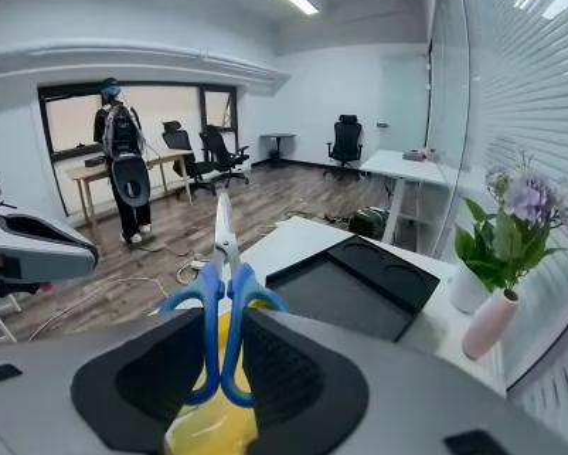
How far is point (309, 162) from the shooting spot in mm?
4566

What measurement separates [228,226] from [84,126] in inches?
131.76

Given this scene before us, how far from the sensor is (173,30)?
2009 mm

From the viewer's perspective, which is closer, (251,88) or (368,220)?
(368,220)

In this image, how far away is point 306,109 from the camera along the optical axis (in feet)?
13.592

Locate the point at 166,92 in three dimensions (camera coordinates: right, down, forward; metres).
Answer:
(-1.787, -2.180, 2.687)

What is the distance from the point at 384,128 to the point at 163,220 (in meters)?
3.847

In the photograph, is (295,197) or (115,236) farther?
(295,197)

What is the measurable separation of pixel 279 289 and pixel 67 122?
130.17 inches

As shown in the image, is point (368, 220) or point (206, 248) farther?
point (368, 220)

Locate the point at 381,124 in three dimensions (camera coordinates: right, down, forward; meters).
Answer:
(1.788, -1.744, 3.552)

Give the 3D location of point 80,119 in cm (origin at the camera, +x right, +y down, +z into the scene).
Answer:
(-259.5, -141.1, 177.1)

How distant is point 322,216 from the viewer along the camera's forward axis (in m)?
2.578

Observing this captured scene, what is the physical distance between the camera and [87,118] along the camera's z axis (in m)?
1.846

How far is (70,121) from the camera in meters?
1.664

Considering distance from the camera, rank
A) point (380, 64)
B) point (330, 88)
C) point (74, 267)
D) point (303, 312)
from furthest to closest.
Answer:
point (330, 88), point (380, 64), point (303, 312), point (74, 267)

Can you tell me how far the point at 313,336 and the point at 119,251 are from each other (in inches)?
88.11

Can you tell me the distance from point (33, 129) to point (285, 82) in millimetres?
4575

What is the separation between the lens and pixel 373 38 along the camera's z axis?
298.5 cm

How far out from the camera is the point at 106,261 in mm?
1517

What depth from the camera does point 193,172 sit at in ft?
9.157

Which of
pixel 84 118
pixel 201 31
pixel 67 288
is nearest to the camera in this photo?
pixel 67 288

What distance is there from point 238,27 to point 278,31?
3.992ft
